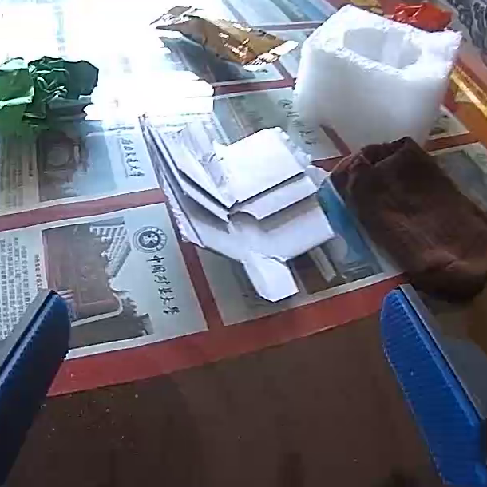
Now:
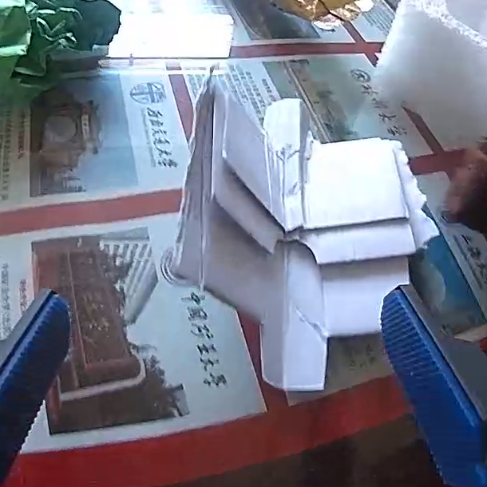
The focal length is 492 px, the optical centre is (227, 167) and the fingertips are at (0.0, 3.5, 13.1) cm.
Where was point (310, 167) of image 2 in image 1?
[229, 166]
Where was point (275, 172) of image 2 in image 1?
[209, 171]
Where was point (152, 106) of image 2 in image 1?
[125, 137]
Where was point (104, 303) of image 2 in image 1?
[94, 265]
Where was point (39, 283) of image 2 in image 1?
[48, 255]
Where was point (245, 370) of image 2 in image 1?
[192, 303]
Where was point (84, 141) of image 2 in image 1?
[76, 164]
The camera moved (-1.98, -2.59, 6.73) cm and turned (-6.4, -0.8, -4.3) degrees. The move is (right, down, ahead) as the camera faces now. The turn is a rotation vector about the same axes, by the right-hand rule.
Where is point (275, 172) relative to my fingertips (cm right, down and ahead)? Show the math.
Match in image 1: (209, 171)
Lens distortion: small
With the camera's turn undone = (209, 171) rotated by (6.4, 0.8, 4.3) degrees = (218, 115)
Shift in x = 218 − 275 = -57 px
Pixels from centre = 218 − 227 = -9 px
Depth = (focal length × move right − pixels from centre × move ahead) / shift = (492 × (-1.98) − (-9) × 6.73) / (-57) = (-974.16 − (-60.57)) / (-57) = -913.59 / (-57) = 16.0 cm
Right of the camera = (x − centre x) × depth / focal length = (275 − 227) × 16.0 / 492 = 1.6 cm
Down from the camera = (y − centre y) × depth / focal length = (172 − 167) × 16.0 / 492 = 0.2 cm
From the fingertips = (right, down, depth) − fingertips = (1.6, 0.2, 16.0) − (0.0, 3.5, 13.1) = (1.6, -3.3, 2.9) cm
If I closed now, would that point be between the fingertips? no
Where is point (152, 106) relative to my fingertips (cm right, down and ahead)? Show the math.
Match in image 1: (125, 137)
Lens distortion: small
With the camera's turn undone = (125, 137) rotated by (6.4, 0.8, 4.3) degrees = (135, 74)
Shift in y = 74 − 106 = -32 px
Pixels from centre = 74 − 167 = -93 px
Depth = (focal length × move down − pixels from centre × move ahead) / shift = (492 × (-2.59) − (-93) × 6.73) / (-32) = (-1274.28 − (-625.89)) / (-32) = -648.39 / (-32) = 20.3 cm
Right of the camera = (x − centre x) × depth / focal length = (152 − 227) × 20.3 / 492 = -3.1 cm
Down from the camera = (y − centre y) × depth / focal length = (106 − 167) × 20.3 / 492 = -2.5 cm
From the fingertips = (right, down, depth) − fingertips = (-3.1, -2.5, 20.3) − (0.0, 3.5, 13.1) = (-3.1, -6.0, 7.2) cm
If I closed now, would that point be between the fingertips? no
